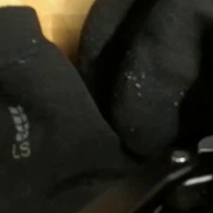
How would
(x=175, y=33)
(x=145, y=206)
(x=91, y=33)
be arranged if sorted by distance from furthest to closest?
(x=91, y=33), (x=175, y=33), (x=145, y=206)

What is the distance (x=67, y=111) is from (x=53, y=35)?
4.0 centimetres

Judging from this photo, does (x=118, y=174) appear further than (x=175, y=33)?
Yes

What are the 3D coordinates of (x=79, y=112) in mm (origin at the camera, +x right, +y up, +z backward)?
(-11, -3, -177)

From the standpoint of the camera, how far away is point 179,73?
15.0 cm

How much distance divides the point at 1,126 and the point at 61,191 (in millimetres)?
39

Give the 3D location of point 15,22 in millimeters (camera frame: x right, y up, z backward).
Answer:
(-36, 34, -175)

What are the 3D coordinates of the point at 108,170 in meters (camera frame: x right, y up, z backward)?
(0.002, -0.029, -0.187)

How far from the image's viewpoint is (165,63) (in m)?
0.150

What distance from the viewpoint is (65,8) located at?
189 millimetres

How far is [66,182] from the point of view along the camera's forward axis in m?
0.192

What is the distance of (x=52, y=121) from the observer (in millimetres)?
181

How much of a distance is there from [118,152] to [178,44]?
0.061 m

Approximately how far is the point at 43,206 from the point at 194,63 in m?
0.100

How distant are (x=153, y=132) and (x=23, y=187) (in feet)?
0.222

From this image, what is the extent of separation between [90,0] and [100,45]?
0.095ft

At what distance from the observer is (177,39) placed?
14.5 centimetres

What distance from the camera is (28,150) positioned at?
7.46 inches

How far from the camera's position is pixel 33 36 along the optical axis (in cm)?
17.6

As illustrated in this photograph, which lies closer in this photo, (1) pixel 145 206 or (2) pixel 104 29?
(1) pixel 145 206

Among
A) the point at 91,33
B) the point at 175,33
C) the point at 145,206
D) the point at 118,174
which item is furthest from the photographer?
the point at 118,174

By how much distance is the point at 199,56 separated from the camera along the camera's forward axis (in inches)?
5.71
